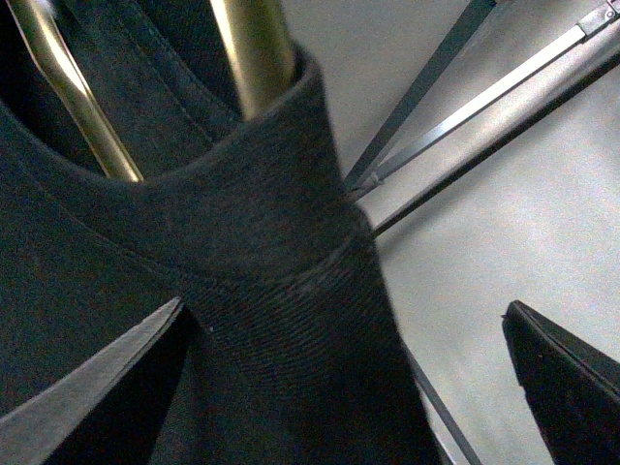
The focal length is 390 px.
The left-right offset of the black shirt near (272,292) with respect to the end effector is 0.017 m to the left.
